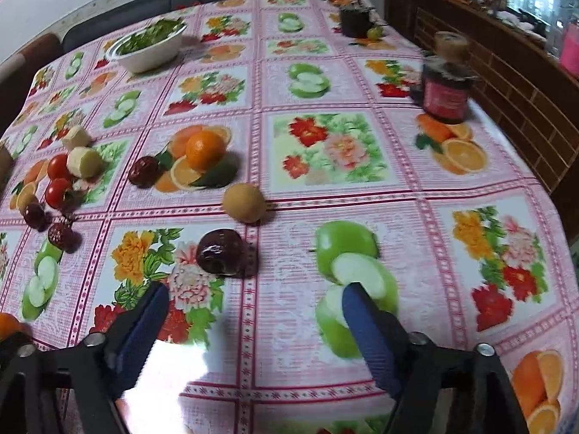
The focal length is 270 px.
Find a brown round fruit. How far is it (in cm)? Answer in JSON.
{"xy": [244, 203], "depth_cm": 16.6}
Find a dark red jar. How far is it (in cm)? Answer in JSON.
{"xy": [445, 92], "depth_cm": 18.6}
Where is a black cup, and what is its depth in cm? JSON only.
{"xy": [355, 21], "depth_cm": 33.9}
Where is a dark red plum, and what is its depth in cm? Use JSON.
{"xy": [221, 252], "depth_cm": 14.1}
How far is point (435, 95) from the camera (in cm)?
19.6
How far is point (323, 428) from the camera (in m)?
0.096
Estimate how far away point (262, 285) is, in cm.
15.0
